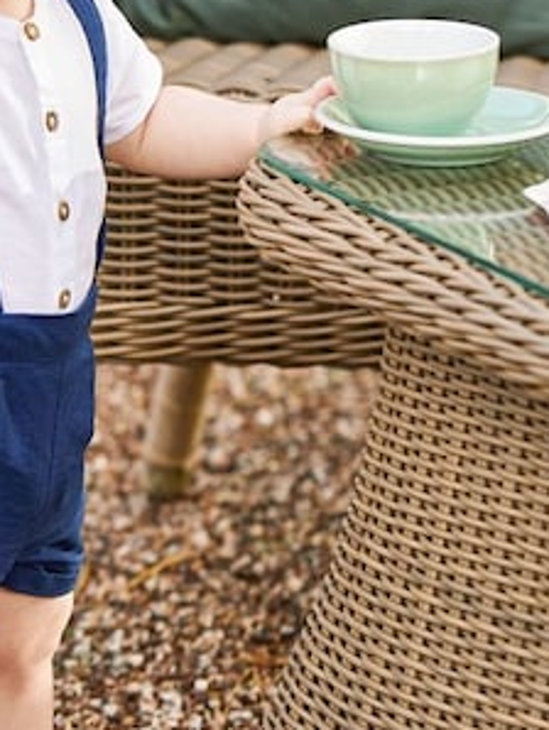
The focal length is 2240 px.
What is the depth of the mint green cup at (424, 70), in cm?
159.0
